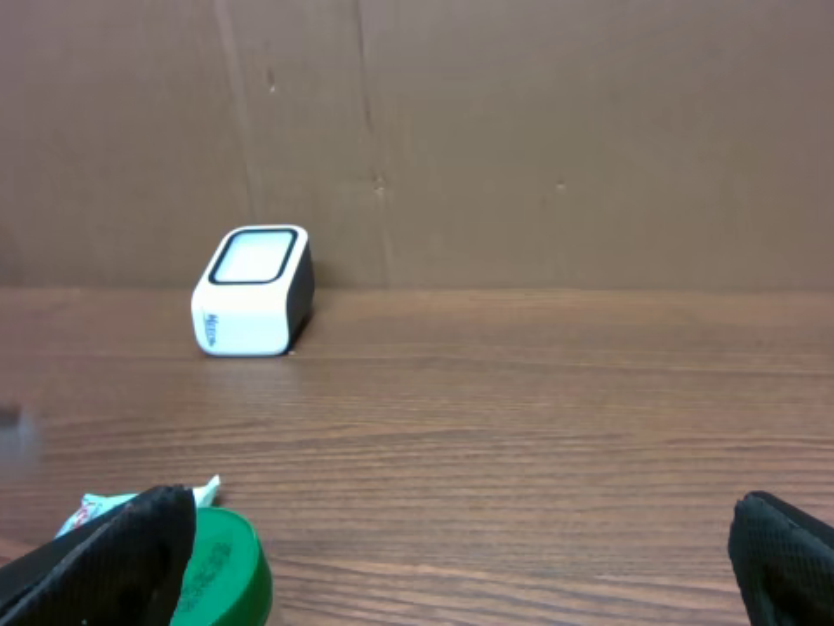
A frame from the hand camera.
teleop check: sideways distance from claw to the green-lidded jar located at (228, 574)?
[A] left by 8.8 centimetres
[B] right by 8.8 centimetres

A

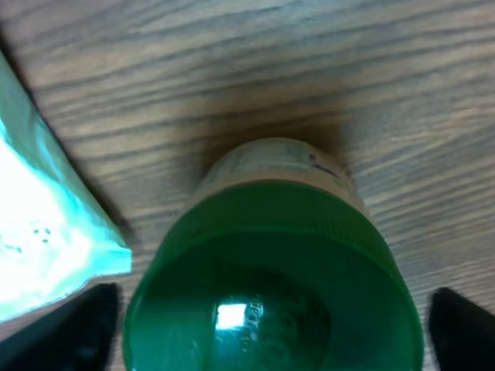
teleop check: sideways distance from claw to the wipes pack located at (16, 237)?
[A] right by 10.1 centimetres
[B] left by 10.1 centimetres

B

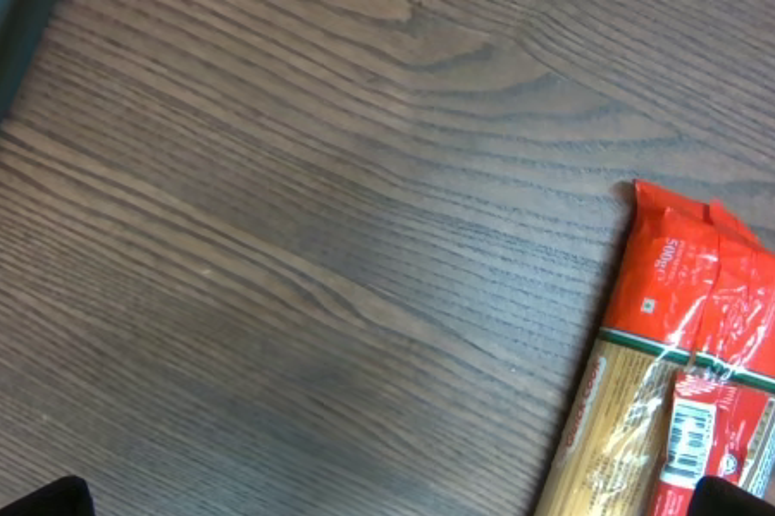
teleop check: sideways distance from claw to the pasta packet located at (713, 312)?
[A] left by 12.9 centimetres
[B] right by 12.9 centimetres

B

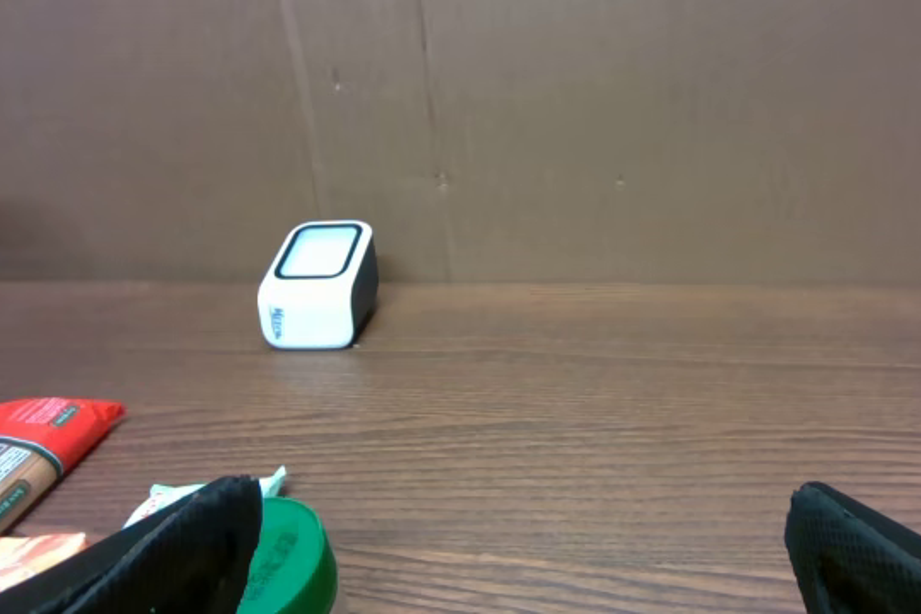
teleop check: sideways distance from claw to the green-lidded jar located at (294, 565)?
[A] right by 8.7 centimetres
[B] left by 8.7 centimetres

B

